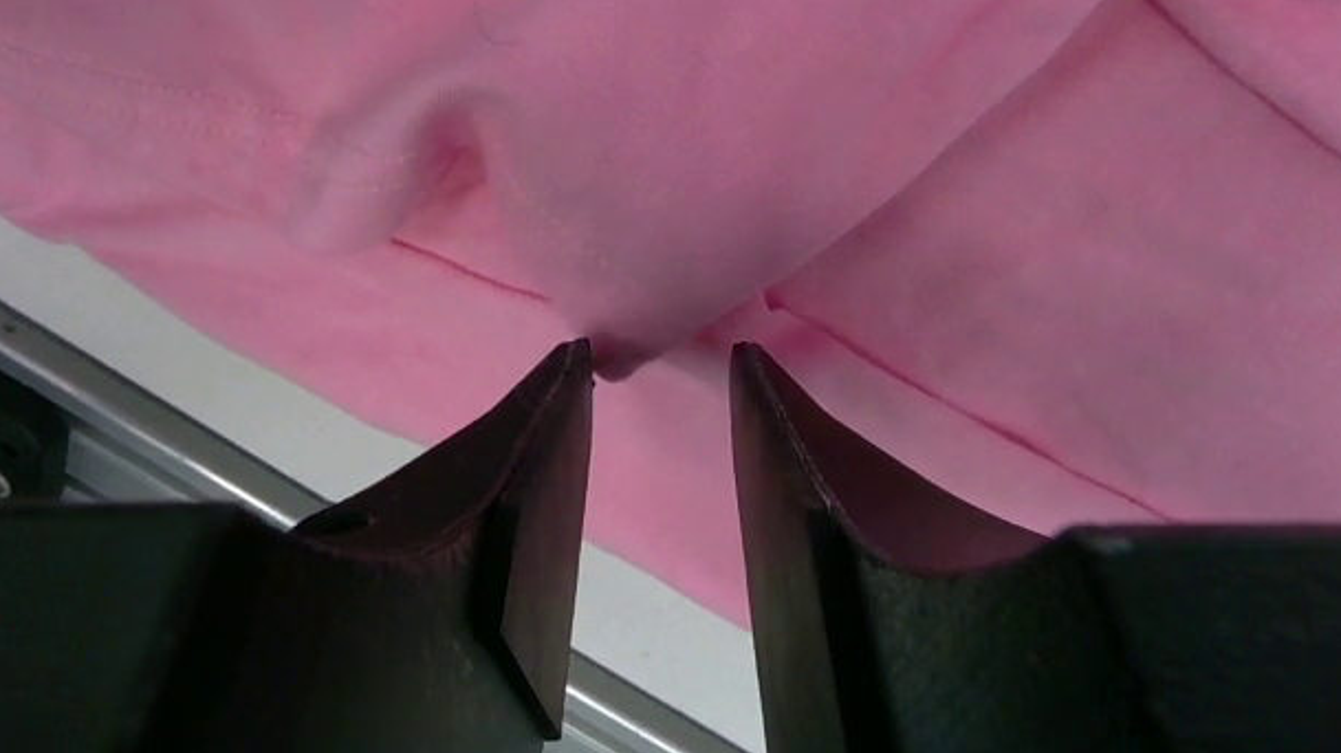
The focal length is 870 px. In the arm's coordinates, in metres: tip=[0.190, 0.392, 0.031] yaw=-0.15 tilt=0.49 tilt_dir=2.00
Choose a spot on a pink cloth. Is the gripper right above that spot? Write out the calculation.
Pink cloth: pixel (901, 51)
Spot straight below the gripper: (666, 348)
Error right in the picture ≈ 0.034 m
Error up in the picture ≈ 0.056 m
Picture right, in the arm's axes = (cos(yaw), sin(yaw)) = (cos(-0.15), sin(-0.15)) = (0.989, -0.149)
Picture up, in the arm's axes = (-sin(yaw), cos(yaw)) = (0.149, 0.989)
Move = error right × picture right + error up × picture up = 0.034 × (0.989, -0.149) + 0.056 × (0.149, 0.989) = (0.042, 0.050) m
New position = tip + move = (0.190, 0.392) + (0.042, 0.050) = (0.232, 0.442) m
Distance to move = √(0.042² + 0.050²) = 0.065 m
Lined up (within 0.02 m)? 0.065 ≥ 0.02, so no
